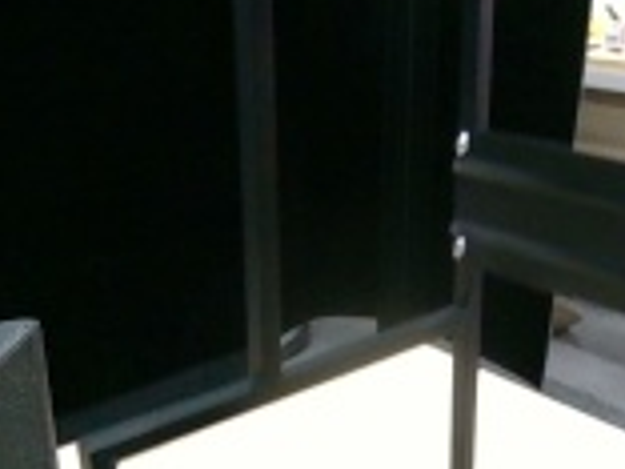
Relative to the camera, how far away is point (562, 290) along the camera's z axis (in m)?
0.356

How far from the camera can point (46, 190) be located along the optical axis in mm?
1350

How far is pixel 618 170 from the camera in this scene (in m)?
0.319

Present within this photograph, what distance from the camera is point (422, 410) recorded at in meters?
0.586

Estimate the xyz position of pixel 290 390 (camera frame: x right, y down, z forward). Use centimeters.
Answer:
(-0.8, 6.4, 35.5)

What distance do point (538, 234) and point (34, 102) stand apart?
43.05 inches

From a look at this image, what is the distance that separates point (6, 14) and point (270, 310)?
1.050 metres

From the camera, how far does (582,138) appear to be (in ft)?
5.938

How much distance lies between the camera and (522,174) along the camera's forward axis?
0.352 meters

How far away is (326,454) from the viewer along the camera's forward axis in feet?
1.761

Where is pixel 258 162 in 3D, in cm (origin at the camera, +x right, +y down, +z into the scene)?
(-1.9, -2.6, 33.0)

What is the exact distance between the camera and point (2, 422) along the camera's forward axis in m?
0.086

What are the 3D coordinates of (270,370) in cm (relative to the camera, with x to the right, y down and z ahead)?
(-1.6, 5.5, 34.9)

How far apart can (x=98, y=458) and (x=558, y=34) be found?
1341 millimetres

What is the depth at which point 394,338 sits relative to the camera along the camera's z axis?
1.283ft
